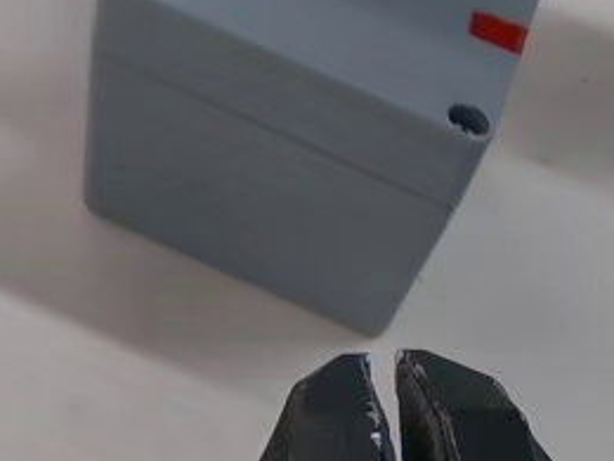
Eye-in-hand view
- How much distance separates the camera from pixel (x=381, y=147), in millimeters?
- approx. 160 millimeters
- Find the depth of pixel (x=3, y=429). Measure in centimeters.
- approx. 15.5 centimeters
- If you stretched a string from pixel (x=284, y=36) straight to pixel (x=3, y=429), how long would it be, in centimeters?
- approx. 8.1 centimeters
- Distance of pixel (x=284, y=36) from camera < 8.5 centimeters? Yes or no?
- no
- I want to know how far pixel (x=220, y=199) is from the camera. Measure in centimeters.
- approx. 17.9 centimeters
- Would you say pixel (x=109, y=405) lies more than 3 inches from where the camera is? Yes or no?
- yes
